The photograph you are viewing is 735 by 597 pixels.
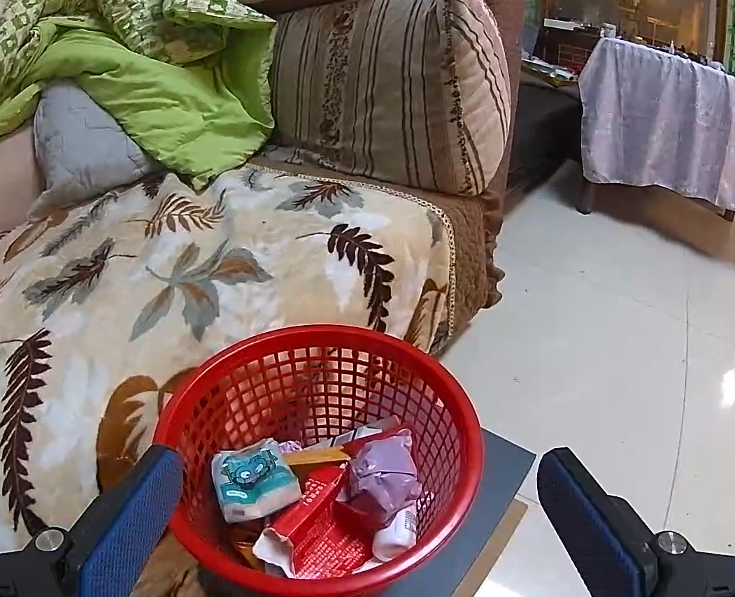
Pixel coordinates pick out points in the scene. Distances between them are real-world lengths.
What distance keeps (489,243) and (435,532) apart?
534mm

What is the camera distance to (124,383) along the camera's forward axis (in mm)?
296

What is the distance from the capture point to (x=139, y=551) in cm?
7.3

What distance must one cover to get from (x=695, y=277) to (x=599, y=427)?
3.214ft

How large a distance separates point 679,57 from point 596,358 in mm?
1239

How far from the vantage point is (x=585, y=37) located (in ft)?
6.93

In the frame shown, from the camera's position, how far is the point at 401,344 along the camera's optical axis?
12.65 inches

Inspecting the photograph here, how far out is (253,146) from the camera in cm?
76.3

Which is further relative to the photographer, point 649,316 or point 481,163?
point 649,316

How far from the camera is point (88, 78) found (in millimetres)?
640

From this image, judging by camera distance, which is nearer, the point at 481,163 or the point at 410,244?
the point at 410,244

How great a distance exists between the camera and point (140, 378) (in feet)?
0.99

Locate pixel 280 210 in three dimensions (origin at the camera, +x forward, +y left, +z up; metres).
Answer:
(0.544, 0.112, 0.115)

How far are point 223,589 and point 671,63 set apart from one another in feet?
6.25

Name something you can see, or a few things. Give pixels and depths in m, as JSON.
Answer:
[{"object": "torn red wrapper", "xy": [315, 537], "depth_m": 0.259}, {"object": "glossy tiled floor", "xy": [682, 403], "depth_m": 0.799}, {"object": "small tissue pack", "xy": [252, 483], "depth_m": 0.261}, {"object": "crumpled purple wrapper", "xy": [380, 474], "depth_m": 0.263}, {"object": "lilac cloth", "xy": [696, 128], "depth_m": 1.188}, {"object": "green quilt", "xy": [143, 73], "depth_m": 0.666}]

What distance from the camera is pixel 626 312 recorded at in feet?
3.59

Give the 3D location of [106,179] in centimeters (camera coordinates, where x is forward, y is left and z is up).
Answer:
(65.8, 47.2, 22.5)

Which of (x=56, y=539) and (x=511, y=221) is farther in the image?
(x=511, y=221)
